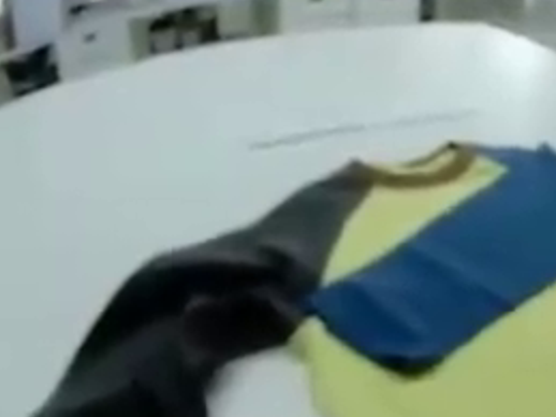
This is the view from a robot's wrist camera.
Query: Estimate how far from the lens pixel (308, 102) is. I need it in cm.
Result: 62
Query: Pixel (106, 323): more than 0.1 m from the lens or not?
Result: yes
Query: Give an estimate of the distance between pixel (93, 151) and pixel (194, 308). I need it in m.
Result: 0.39
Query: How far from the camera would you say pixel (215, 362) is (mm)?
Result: 257
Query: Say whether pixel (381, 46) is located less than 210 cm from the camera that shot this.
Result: yes
